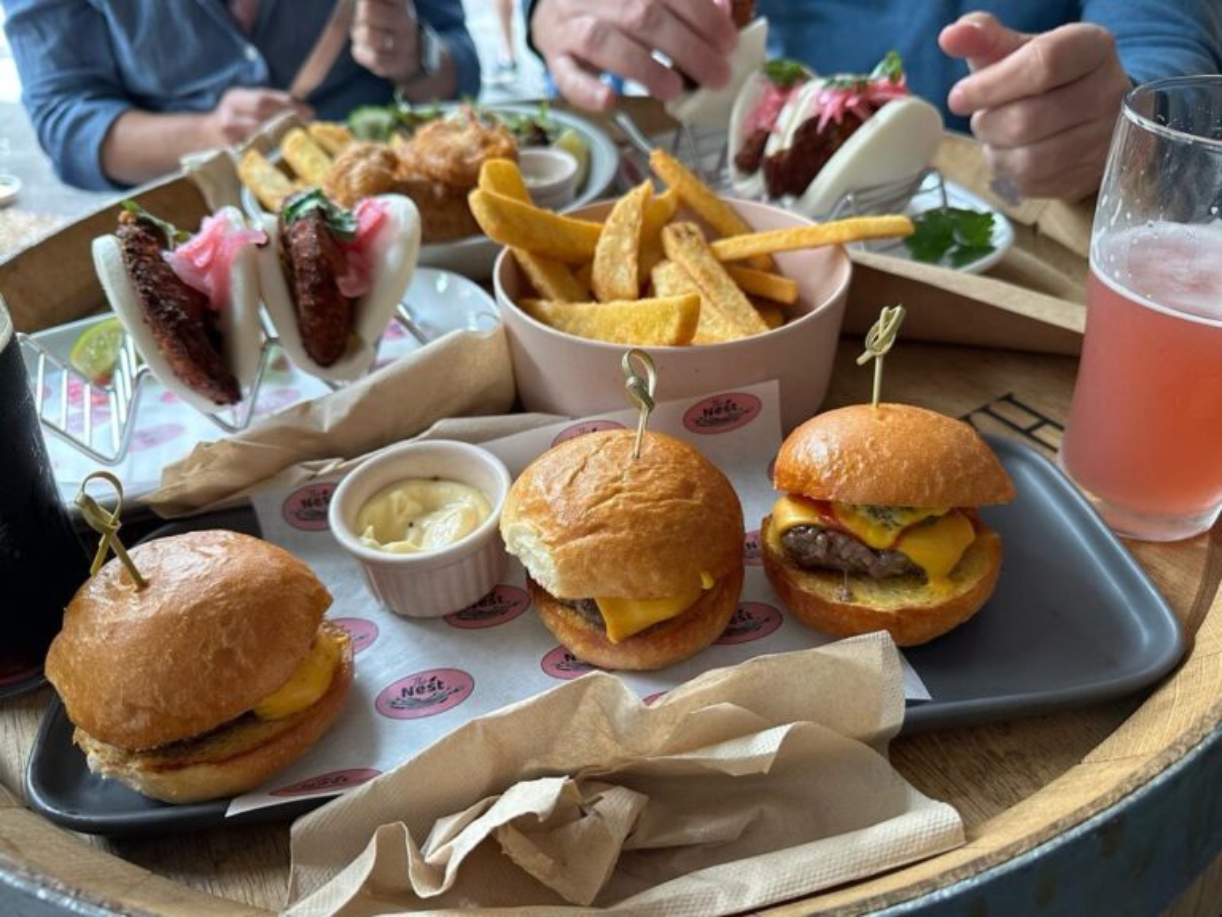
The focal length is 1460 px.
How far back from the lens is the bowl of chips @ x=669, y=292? 554 millimeters.
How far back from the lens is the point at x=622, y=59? 734 millimeters.
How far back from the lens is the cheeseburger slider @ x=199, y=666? 423 millimeters.
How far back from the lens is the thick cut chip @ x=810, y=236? 548 millimeters.
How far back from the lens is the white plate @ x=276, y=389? 609 millimeters.
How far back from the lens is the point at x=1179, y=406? 476 millimeters.
